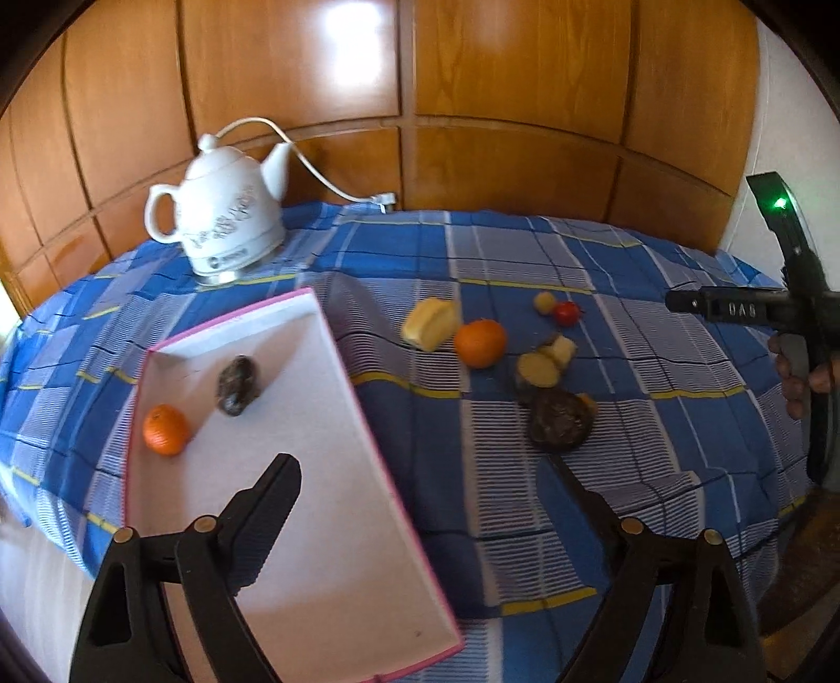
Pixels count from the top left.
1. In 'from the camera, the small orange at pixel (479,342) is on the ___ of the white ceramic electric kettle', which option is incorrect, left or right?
Left
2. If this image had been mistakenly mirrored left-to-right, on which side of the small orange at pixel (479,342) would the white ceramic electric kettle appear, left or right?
Right
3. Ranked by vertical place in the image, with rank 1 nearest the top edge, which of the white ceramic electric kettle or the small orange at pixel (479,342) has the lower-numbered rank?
The white ceramic electric kettle
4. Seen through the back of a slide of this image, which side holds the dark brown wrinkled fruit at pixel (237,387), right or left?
Right
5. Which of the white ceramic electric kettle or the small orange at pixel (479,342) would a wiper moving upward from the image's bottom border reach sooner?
The small orange
